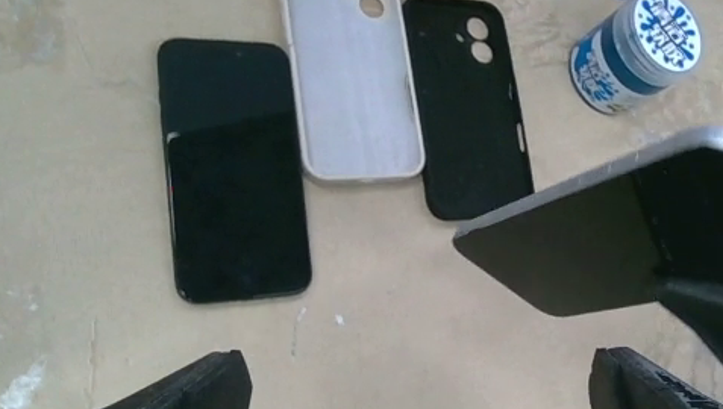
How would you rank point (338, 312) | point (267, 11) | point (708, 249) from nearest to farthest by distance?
1. point (708, 249)
2. point (338, 312)
3. point (267, 11)

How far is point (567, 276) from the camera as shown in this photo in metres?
0.263

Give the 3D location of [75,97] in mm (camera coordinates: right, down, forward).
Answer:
(-145, -54, 363)

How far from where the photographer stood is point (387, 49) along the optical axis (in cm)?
42.3

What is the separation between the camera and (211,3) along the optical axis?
0.399m

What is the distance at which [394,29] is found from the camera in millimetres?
429

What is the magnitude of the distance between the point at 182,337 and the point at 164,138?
0.104 metres

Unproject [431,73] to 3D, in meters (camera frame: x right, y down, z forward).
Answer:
(0.047, -0.084, 0.428)

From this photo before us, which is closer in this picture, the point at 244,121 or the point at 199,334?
the point at 199,334

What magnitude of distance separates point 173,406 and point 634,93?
1.328 feet

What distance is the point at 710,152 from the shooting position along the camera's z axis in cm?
17.3

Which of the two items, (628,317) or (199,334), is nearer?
(199,334)

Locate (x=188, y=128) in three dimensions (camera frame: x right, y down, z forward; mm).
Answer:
(-90, -40, 368)

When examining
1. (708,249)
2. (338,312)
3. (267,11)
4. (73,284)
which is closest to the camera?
(708,249)

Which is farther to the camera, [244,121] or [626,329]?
[626,329]

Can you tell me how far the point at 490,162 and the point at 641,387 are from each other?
319mm

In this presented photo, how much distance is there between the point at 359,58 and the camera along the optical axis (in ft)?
1.363

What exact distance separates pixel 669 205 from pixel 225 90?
257 mm

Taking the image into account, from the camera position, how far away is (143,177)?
1.185 ft

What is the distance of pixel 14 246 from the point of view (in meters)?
0.335

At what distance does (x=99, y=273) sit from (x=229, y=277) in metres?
0.062

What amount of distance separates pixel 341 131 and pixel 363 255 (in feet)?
0.248

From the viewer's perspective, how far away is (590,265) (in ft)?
0.817
